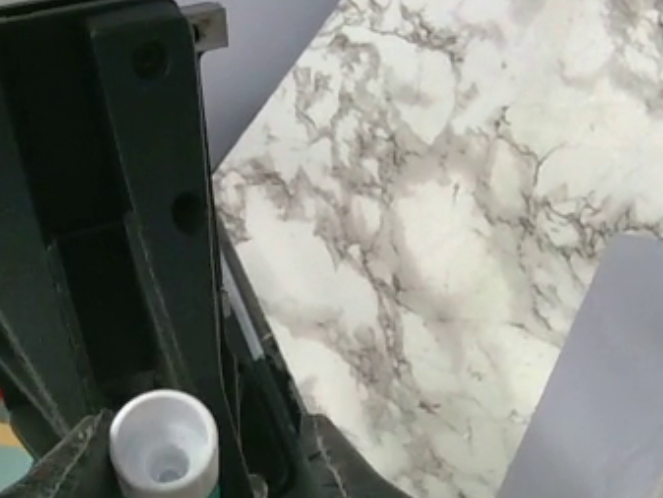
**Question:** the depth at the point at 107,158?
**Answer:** That's 170 millimeters.

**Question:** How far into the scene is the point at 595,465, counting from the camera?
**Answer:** Around 356 millimeters.

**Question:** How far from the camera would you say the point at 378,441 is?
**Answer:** It's 454 millimeters away.

